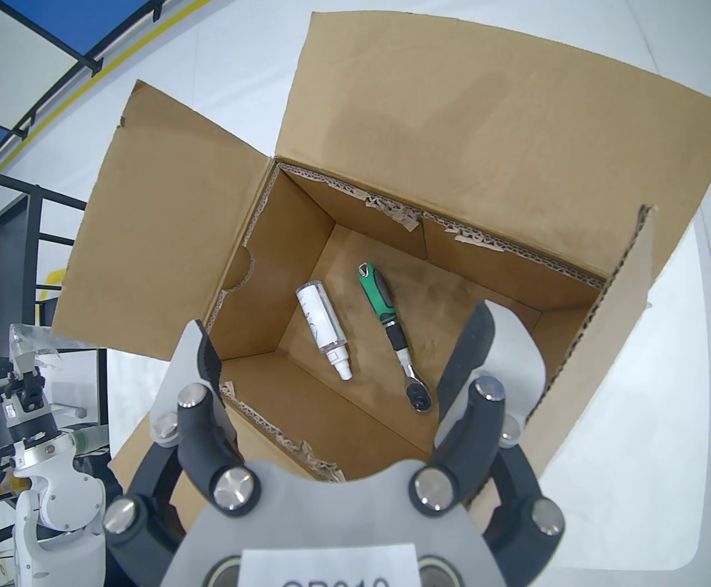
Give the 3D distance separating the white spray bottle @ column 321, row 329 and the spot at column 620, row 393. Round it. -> 0.35 metres
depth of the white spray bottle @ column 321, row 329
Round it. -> 0.38 metres
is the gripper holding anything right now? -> No, it's empty.
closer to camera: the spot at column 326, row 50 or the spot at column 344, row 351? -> the spot at column 326, row 50
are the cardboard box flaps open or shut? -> The flaps are open, folded outward so the inside is visible.
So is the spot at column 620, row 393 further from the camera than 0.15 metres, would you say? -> yes
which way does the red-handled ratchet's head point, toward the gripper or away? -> The ratchet's handle is green and black, not red, and its head points toward the gripper.
